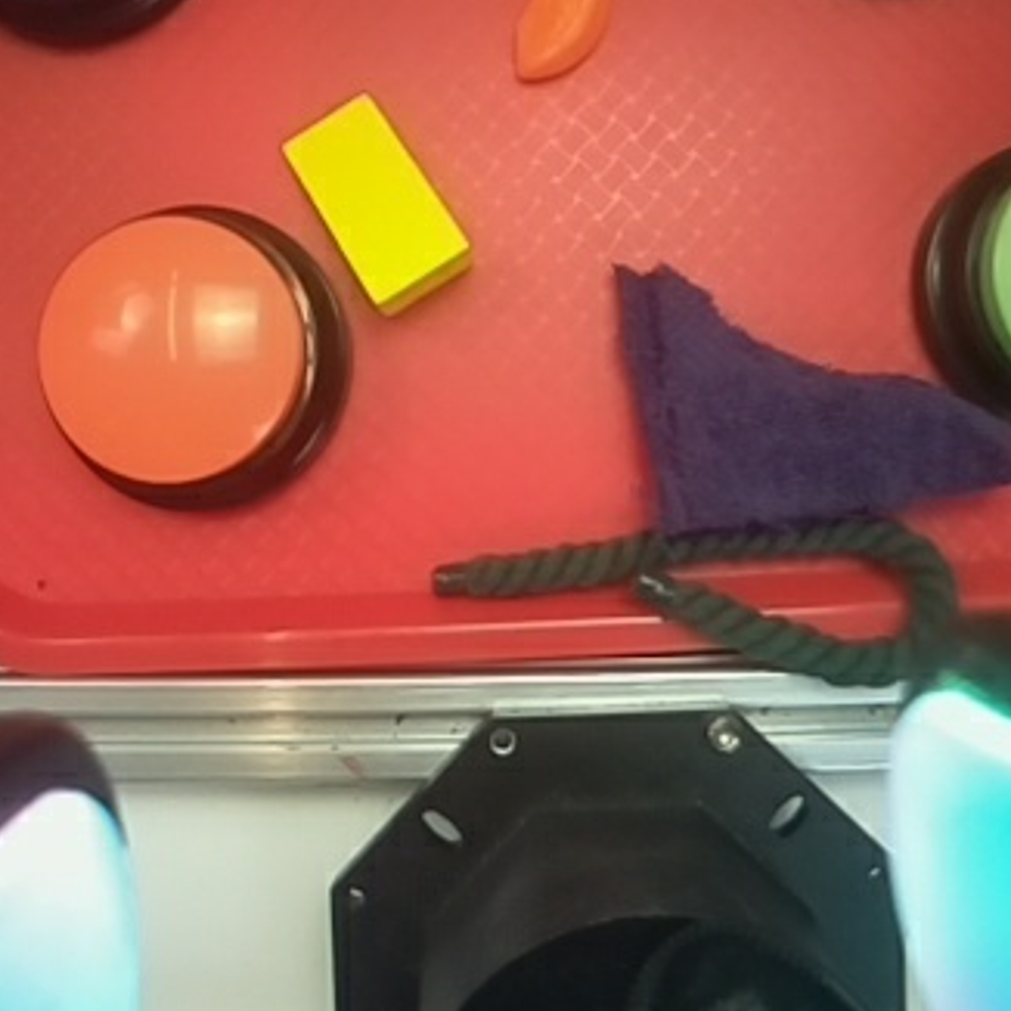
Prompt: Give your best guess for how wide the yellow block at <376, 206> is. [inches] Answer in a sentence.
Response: The breadth of the yellow block at <376, 206> is about 1.3 in.

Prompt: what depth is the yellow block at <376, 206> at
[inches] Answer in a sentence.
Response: The yellow block at <376, 206> sits 11.7 in from the camera.

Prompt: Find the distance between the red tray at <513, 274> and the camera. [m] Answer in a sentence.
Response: The camera is separated from the red tray at <513, 274> by 0.306 m.

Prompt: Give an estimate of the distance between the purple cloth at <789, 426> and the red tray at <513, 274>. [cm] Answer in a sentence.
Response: The Euclidean distance from the purple cloth at <789, 426> to the red tray at <513, 274> measures 9.2 cm.

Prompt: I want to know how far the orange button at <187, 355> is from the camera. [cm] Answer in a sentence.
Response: The distance from the camera to the orange button at <187, 355> is 28.2 cm.

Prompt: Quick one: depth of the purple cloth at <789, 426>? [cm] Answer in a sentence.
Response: Seen from the camera, the purple cloth at <789, 426> lies at a depth of 29.1 cm.

